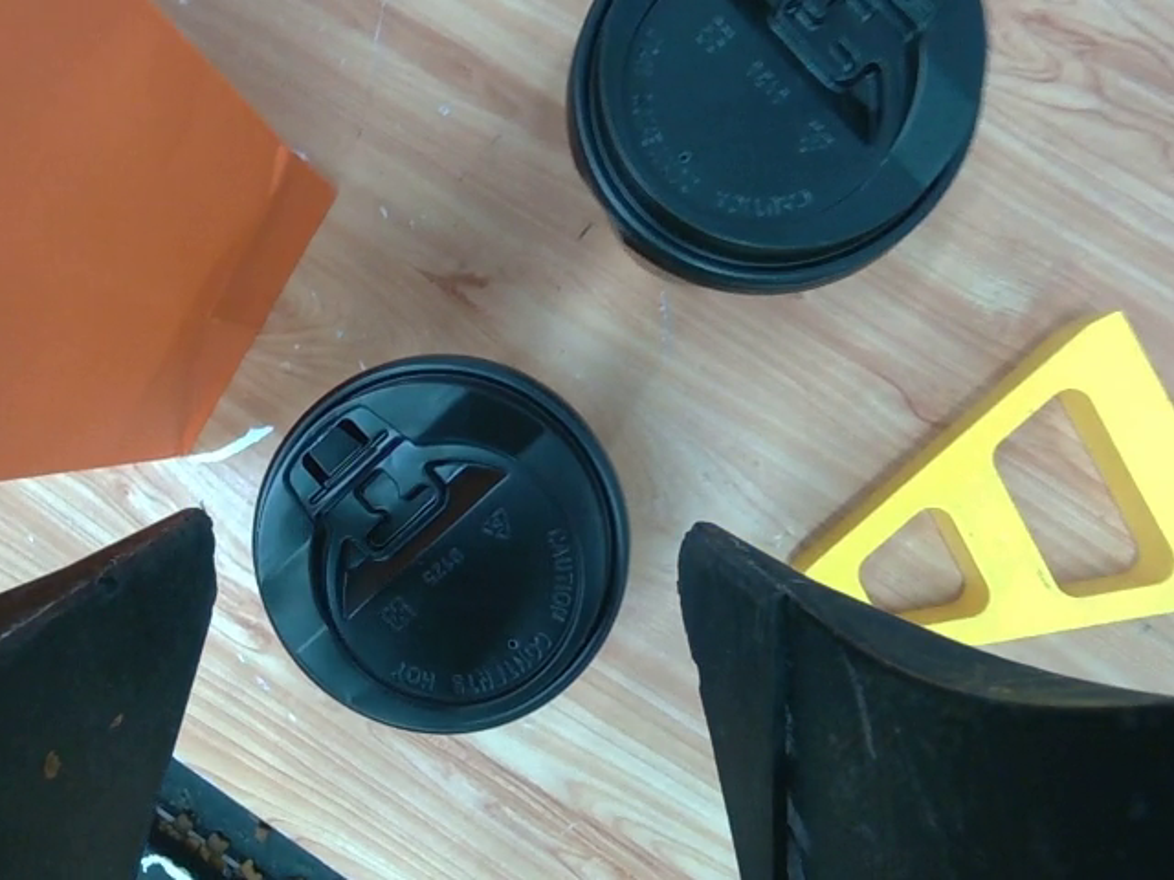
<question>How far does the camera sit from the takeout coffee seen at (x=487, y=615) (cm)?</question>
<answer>approximately 17.7 centimeters</answer>
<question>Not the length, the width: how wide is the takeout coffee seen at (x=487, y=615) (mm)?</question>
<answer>approximately 85 millimeters</answer>
